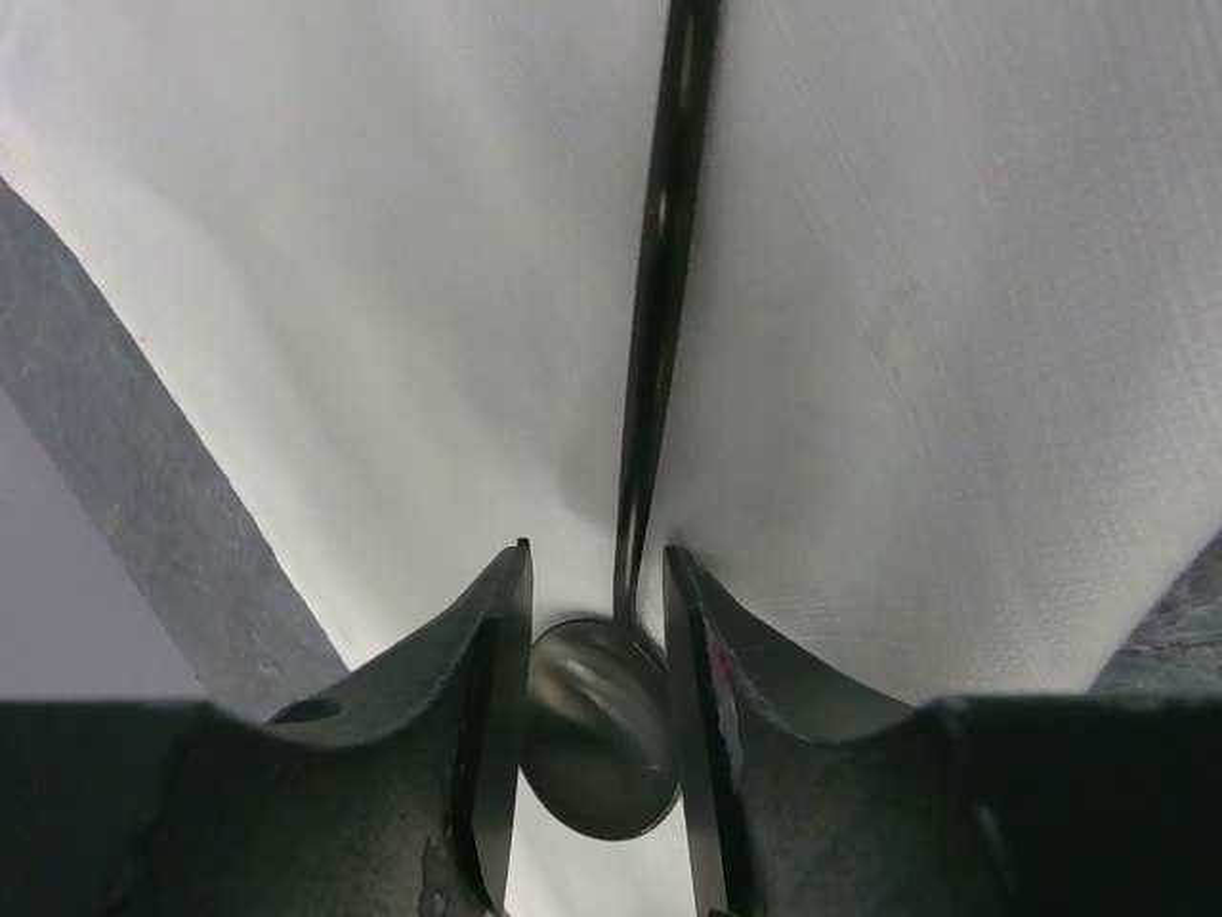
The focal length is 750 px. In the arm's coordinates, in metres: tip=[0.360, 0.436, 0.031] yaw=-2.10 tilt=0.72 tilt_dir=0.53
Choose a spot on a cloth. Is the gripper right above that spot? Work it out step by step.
Cloth: at (917, 325)
Spot straight below the gripper: (621, 545)
Offset right in the picture: about 0.047 m
Offset up in the picture: about 0.058 m
Picture right, in the arm's axes = (cos(yaw), sin(yaw)) = (cos(-2.10), sin(-2.10)) = (-0.505, -0.863)
Picture up, in the arm's axes = (-sin(yaw), cos(yaw)) = (0.863, -0.505)
Move = offset right * picture right + offset up * picture up = 0.047 * (-0.505, -0.863) + 0.058 * (0.863, -0.505) = (0.026, -0.070) m
Goal = tip + move = (0.360, 0.436) + (0.026, -0.070) = (0.386, 0.366) m
Length of the move = sqrt(0.026^2 + (-0.070)^2) = 0.075 m
Lined up (within 0.02 m)? 0.075 >= 0.02, so no
